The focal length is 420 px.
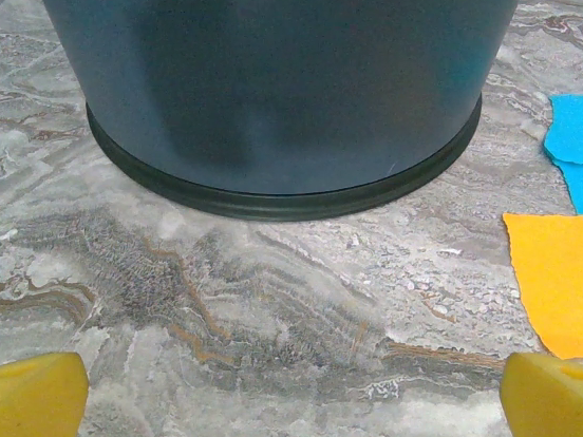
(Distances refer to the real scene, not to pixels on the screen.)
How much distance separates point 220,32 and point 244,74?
0.02 meters

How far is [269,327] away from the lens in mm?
159

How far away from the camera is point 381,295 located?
0.17m

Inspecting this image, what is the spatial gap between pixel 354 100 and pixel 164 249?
0.331ft

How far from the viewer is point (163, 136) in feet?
0.56

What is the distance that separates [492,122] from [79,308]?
0.23m

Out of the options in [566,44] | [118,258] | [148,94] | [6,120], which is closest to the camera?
[148,94]

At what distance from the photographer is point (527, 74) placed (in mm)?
257

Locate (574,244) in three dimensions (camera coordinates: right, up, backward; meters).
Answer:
(0.124, -0.011, -0.181)

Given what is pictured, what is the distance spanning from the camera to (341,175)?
0.18 meters

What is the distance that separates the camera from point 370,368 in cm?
14.9

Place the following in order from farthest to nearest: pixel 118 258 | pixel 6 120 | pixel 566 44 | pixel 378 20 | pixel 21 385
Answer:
pixel 566 44 > pixel 6 120 > pixel 118 258 > pixel 378 20 > pixel 21 385

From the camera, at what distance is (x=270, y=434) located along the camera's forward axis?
0.14 metres

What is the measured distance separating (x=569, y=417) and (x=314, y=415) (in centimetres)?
8.5

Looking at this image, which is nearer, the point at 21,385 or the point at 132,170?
the point at 21,385

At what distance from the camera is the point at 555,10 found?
306mm

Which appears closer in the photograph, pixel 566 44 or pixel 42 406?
pixel 42 406

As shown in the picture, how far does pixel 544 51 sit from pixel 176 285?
27.6cm

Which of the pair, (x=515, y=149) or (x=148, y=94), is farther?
(x=515, y=149)

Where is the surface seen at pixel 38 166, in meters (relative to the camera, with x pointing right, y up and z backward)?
(-0.130, 0.027, -0.211)

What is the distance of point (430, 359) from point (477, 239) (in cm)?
6.2

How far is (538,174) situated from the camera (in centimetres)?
20.6

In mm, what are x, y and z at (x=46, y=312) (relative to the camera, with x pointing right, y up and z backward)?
(-97, -38, -162)
